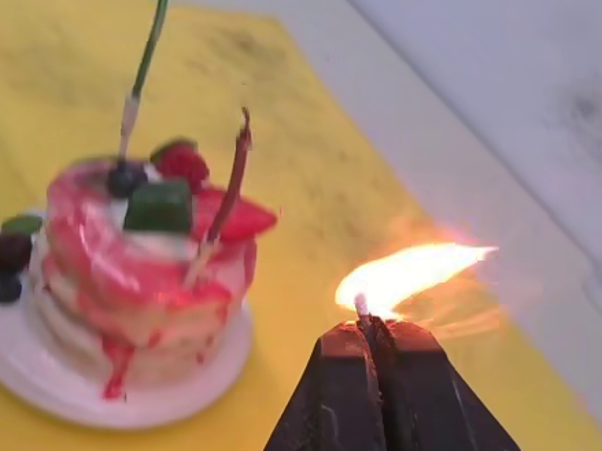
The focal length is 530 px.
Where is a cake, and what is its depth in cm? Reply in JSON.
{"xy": [141, 262], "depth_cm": 17.7}
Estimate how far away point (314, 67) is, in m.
0.59
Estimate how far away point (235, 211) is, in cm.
19.5
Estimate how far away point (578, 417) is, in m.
0.39
